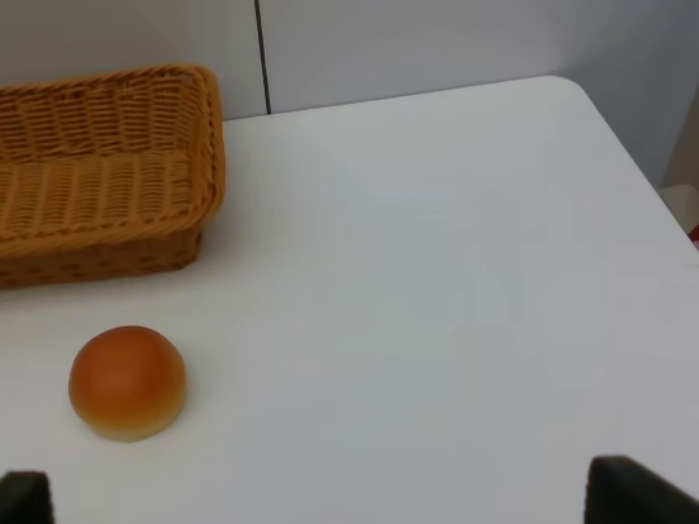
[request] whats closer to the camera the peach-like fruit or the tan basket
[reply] peach-like fruit
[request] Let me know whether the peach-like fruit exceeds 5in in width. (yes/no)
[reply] no
